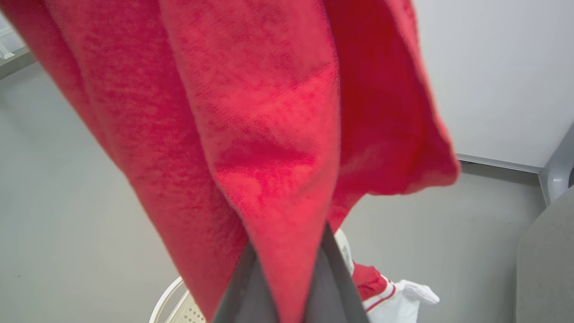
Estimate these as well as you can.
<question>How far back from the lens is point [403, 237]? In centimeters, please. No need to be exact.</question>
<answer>around 60 cm</answer>
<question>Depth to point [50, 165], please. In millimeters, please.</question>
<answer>around 1028 mm</answer>
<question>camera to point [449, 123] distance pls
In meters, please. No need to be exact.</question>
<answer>around 0.61 m</answer>
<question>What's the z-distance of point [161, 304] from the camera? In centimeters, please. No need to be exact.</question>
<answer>around 40 cm</answer>
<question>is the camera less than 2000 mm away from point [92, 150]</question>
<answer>yes</answer>
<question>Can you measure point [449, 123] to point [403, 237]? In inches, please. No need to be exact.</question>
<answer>around 11 in</answer>
